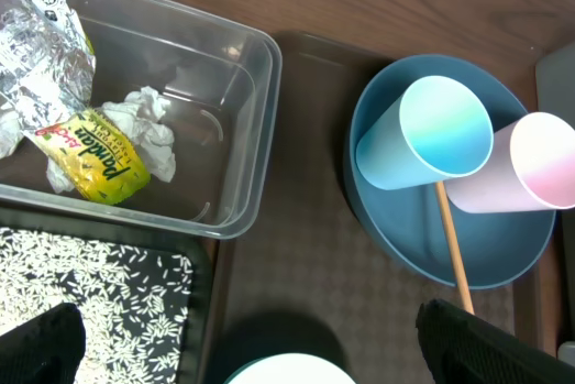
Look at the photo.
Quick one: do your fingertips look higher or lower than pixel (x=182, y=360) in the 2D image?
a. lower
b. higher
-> b
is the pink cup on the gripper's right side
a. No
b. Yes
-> b
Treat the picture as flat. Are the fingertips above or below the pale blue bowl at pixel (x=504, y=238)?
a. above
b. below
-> b
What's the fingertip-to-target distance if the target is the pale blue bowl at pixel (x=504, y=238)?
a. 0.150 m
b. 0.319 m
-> b
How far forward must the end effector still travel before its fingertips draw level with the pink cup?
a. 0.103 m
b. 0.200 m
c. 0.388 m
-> b
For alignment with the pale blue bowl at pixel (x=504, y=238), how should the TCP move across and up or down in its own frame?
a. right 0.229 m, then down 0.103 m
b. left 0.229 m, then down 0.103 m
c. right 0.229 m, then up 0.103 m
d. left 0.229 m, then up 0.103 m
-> a
